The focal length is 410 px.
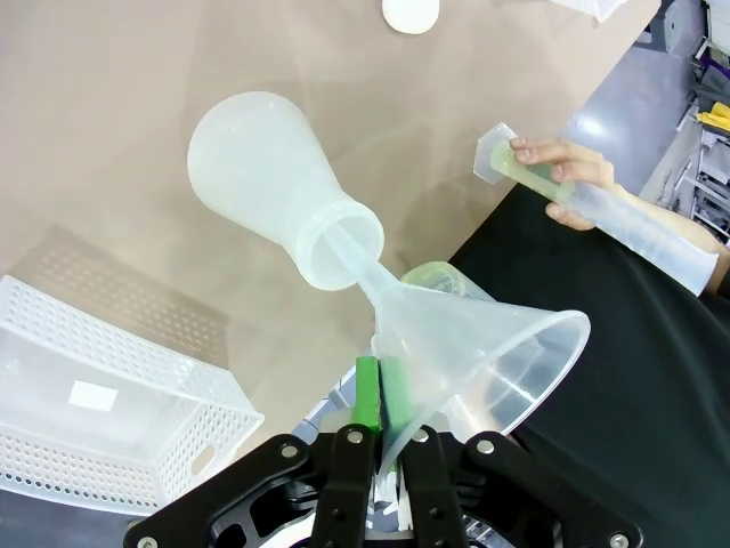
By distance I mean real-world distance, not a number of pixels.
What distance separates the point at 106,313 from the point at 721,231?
6.179m

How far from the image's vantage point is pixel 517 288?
50.2 centimetres

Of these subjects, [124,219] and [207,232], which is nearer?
[124,219]

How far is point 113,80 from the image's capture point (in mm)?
229

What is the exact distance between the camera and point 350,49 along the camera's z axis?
0.315 metres

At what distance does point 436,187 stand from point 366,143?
113 mm

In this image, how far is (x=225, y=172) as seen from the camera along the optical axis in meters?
0.258

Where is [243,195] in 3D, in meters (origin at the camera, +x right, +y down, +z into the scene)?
(-0.076, -0.051, 0.242)

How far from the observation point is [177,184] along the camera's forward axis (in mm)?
301

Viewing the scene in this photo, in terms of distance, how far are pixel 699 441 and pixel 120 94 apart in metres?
0.606

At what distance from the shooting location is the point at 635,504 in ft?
1.091

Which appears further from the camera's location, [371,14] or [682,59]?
[682,59]

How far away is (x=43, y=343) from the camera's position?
0.752ft

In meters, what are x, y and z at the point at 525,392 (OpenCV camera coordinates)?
(0.063, 0.045, 0.155)

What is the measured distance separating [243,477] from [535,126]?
0.530 metres

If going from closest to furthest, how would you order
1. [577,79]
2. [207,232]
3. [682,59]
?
1. [207,232]
2. [577,79]
3. [682,59]

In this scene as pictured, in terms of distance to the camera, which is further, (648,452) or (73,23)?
(648,452)

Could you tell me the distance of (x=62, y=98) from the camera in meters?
0.213

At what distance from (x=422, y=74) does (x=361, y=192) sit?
132mm

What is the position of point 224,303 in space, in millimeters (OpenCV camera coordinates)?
(-140, 23, 388)

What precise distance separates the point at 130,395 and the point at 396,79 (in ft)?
1.360

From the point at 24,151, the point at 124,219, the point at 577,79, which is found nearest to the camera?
the point at 24,151

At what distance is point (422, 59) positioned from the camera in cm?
35.5
